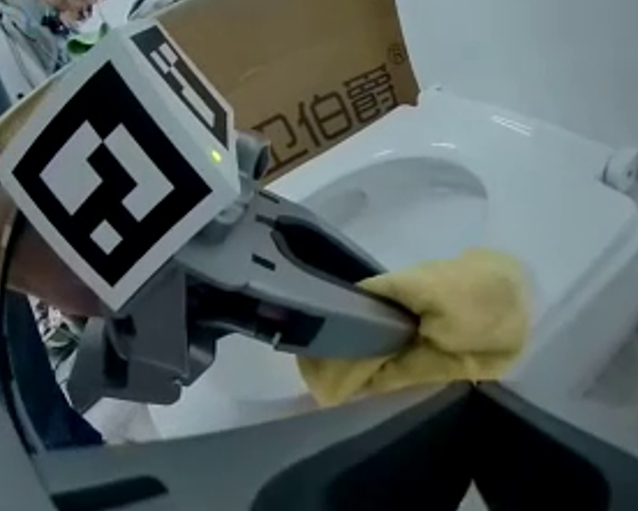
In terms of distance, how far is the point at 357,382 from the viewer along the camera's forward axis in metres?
0.20

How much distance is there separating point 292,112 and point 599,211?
44.9 centimetres

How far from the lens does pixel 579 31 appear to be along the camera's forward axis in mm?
172

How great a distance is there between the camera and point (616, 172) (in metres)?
0.19

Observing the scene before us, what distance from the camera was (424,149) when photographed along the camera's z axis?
0.36m

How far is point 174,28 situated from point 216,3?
0.199ft

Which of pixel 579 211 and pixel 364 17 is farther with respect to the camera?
pixel 364 17

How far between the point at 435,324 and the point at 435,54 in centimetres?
34.5

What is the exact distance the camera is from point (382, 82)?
20.73 inches

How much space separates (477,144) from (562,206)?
0.426 ft

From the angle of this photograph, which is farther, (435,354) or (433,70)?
(433,70)

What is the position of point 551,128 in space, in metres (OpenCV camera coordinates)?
(0.200, -0.115, 0.250)

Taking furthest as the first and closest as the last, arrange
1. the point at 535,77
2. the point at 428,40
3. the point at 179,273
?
the point at 428,40 → the point at 535,77 → the point at 179,273

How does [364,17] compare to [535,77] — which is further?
[364,17]

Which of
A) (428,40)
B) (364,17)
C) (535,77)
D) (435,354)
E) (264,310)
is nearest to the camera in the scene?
(264,310)

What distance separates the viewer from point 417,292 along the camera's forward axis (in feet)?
0.60

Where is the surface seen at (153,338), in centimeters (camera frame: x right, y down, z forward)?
(-6.8, 3.4, 15.1)

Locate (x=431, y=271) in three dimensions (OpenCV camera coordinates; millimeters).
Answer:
(60, 10, 188)

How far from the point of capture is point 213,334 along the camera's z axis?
17.0 cm

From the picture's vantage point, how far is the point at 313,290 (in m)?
0.16

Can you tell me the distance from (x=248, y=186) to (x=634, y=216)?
242 millimetres

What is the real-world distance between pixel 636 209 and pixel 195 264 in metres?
0.26

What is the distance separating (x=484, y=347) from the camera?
16.8 centimetres
